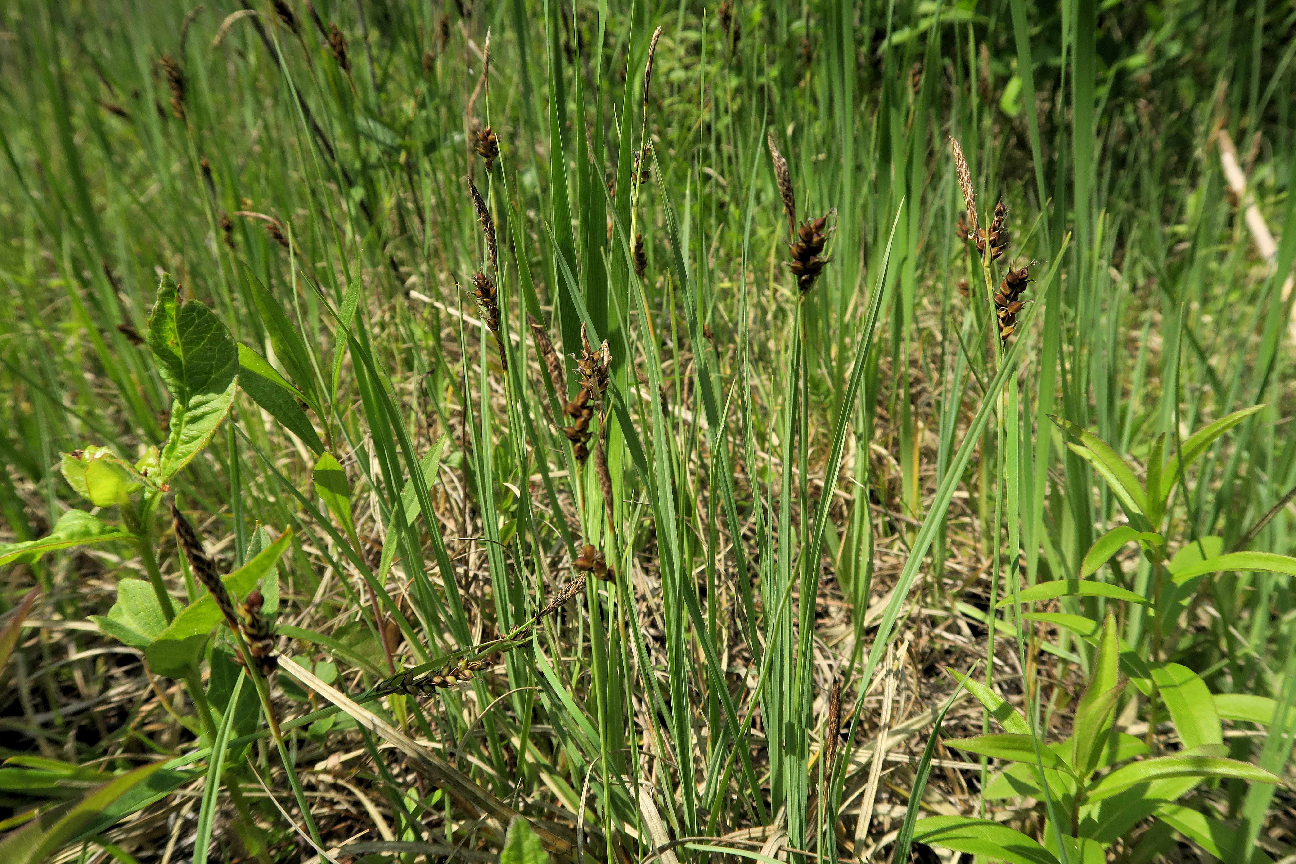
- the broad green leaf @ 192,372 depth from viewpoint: 0.22 m
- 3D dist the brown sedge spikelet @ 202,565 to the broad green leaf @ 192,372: 0.08 m
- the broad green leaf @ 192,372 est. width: 0.02 m
